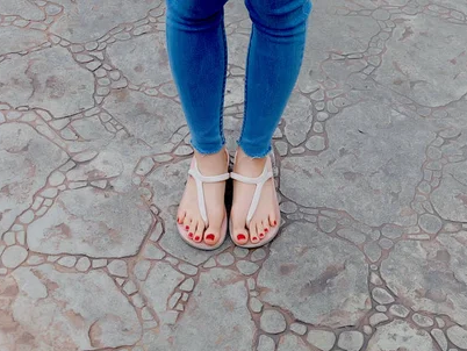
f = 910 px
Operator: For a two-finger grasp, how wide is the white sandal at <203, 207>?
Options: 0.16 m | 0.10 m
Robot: 0.10 m
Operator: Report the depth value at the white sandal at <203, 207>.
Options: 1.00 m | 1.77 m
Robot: 1.77 m
